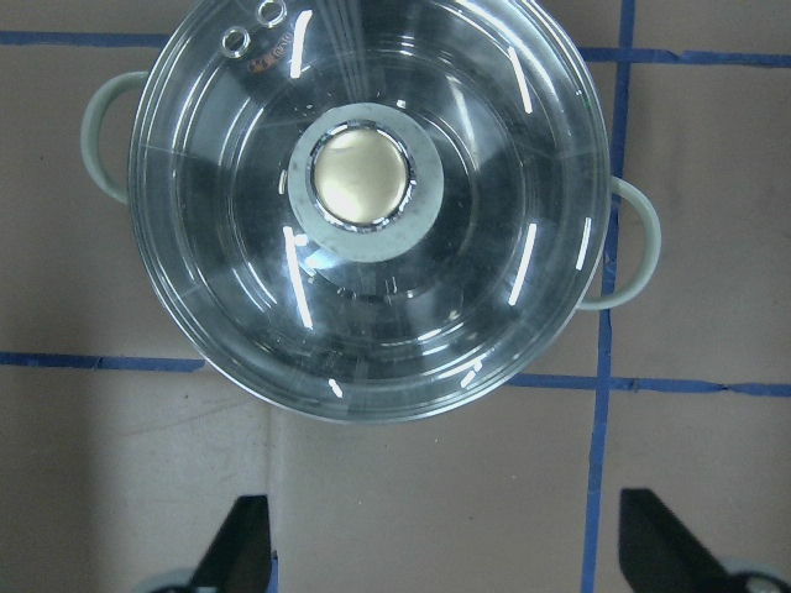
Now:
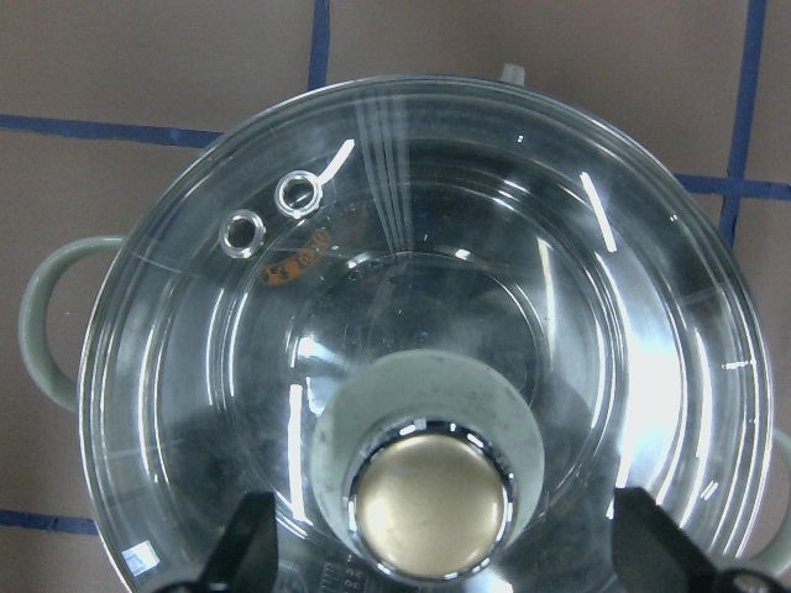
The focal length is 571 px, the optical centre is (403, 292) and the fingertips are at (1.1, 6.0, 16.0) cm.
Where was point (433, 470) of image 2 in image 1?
[360, 148]
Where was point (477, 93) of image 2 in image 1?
out of view
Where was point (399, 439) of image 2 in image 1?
[340, 131]
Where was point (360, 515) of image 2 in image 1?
[315, 178]
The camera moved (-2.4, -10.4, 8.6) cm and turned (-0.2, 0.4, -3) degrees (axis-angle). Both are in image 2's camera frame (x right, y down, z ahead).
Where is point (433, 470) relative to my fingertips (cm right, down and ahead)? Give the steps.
In image 1: (360, 148)
Lens distortion: small
Without the rotation = (360, 148) rotated by (0.2, -0.4, 3) degrees = (364, 144)
Shift in y = 144 − 470 = -326 px
Pixels from centre = 144 − 292 = -148 px
Depth = (focal length × move down − pixels from centre × move ahead) ÷ shift = (571 × (-10.4) − (-148) × 8.6) ÷ (-326) = (-5938.4 − (-1272.8)) ÷ (-326) = -4665.6 ÷ (-326) = 14.3 cm
Right of the camera = (x − centre x) × depth ÷ focal length = (433 − 403) × 14.3 ÷ 571 = 0.8 cm
Down from the camera = (y − centre y) × depth ÷ focal length = (470 − 292) × 14.3 ÷ 571 = 4.5 cm
Offset = (right, down, depth) − fingertips = (0.8, 4.5, 14.3) − (1.1, 6.0, 16.0) = (-0.3, -1.5, -1.7) cm
Is that point where the fingertips would close? maybe
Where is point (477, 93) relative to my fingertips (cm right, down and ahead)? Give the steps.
In image 1: out of view, so can't triangulate
Estimated depth ≈ 18.9 cm
Right of the camera = (x − centre x) × depth ÷ focal length = (477 − 403) × 18.9 ÷ 571 = 2.4 cm
Down from the camera = (y − centre y) × depth ÷ focal length = (93 − 292) × 18.9 ÷ 571 = -6.6 cm
Offset = (right, down, depth) − fingertips = (2.4, -6.6, 18.9) − (1.1, 6.0, 16.0) = (1.3, -12.6, 2.9) cm
Is that point where the fingertips would close? no
